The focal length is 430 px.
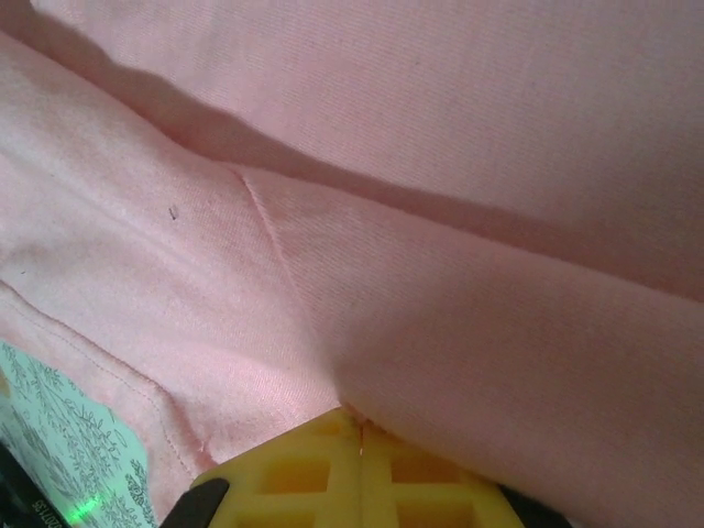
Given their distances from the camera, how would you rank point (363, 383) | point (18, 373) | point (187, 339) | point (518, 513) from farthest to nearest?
point (18, 373) > point (187, 339) > point (363, 383) > point (518, 513)

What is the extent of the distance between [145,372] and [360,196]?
10.0cm

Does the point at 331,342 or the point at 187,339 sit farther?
the point at 187,339

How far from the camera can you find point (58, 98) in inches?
4.14

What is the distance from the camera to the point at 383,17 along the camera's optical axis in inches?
2.82

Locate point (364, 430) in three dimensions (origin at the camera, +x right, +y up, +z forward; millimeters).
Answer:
(2, -30, 78)

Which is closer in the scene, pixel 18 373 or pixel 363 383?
pixel 363 383

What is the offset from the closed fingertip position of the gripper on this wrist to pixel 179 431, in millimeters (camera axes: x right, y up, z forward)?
(-57, -18, 44)

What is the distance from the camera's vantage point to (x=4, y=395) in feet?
0.90

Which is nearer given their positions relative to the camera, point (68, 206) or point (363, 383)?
point (363, 383)

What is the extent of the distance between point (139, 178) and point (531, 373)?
0.09 metres

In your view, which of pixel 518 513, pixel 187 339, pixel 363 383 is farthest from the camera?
pixel 187 339

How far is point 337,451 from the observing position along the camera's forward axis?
0.07 m

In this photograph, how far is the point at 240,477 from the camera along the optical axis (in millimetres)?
63

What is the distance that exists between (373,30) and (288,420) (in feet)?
0.29

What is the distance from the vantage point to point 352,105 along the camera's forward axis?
79mm

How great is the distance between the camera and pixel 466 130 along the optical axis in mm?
69

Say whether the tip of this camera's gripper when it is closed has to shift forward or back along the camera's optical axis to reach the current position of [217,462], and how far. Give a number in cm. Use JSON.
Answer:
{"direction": "forward", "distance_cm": 4.3}

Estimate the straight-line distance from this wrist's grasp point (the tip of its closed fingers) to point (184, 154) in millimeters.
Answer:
71

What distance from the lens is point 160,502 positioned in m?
0.16

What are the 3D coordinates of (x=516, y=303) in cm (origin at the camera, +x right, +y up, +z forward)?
(2.4, -0.6, 6.5)

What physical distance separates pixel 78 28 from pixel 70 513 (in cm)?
28.1

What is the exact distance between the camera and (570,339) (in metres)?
0.06

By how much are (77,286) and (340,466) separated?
0.12 meters

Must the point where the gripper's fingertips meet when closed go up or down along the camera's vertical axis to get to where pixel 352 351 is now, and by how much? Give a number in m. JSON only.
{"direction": "up", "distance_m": 0.020}

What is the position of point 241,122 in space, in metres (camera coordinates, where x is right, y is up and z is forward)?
(-0.025, 0.032, 0.096)

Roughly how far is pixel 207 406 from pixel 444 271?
0.09 m
